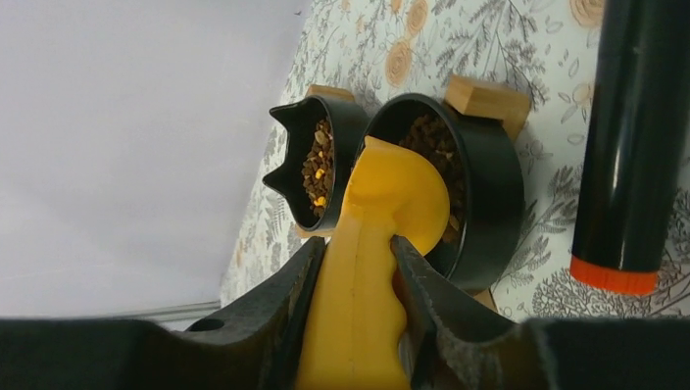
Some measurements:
The distance from the camera to the surface at <173, 63> is 59 centimetres.
Of the surface at <100, 160> and the surface at <32, 309>, the one in front from the camera's view is the surface at <100, 160>.
In the comparison between the surface at <139, 172> and the surface at <266, 6>, the closer to the camera is the surface at <266, 6>.
The surface at <140, 268> is at a depth of 92 centimetres.
The distance separating the surface at <32, 309> and the surface at <140, 268> is roughly 25 centimetres.
